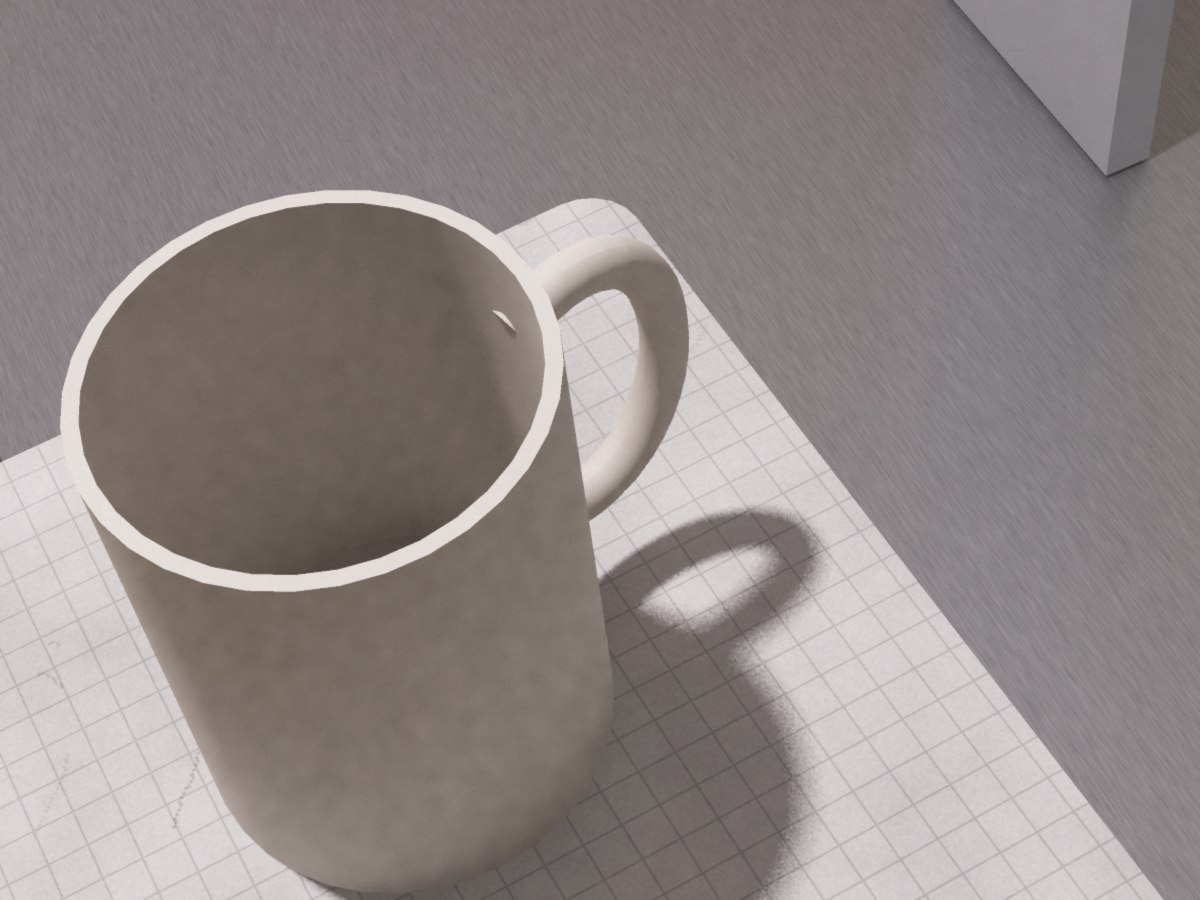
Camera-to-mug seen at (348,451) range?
~17.6 inches.
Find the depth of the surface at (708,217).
~69.8 inches.
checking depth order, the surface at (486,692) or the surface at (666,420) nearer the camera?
The surface at (486,692).
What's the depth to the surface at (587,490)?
~17.6 inches.
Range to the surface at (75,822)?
~17.5 inches.
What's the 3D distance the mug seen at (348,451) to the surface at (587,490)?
~1.9 inches.
